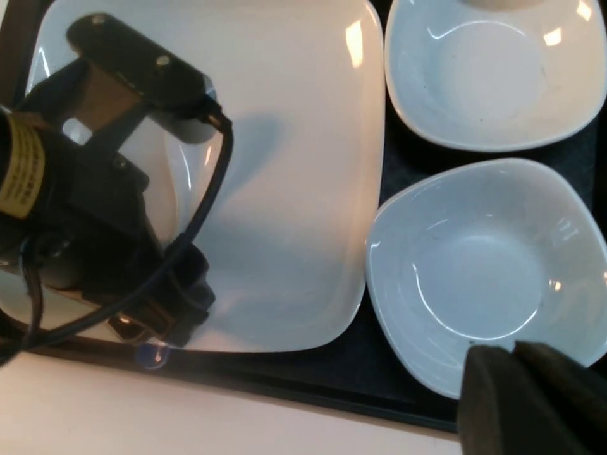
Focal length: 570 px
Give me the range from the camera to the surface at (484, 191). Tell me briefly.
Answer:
The range from the camera to the surface at (484, 191) is 13.3in.
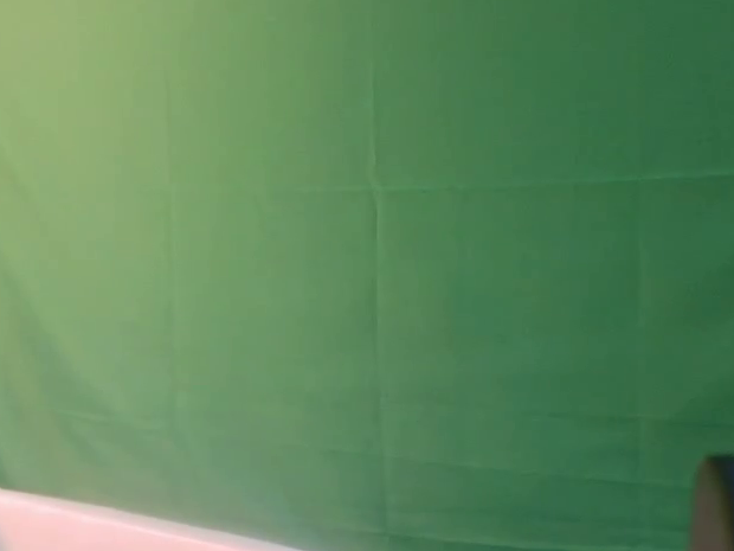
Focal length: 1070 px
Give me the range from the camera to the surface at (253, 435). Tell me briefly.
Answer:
The range from the camera to the surface at (253, 435) is 33.6in.
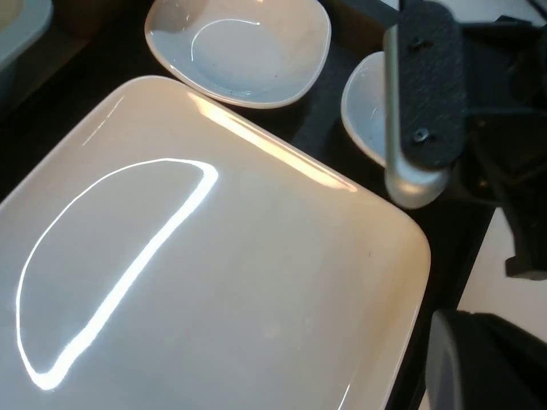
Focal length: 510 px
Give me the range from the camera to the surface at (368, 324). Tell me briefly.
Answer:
The range from the camera to the surface at (368, 324) is 12.4in.
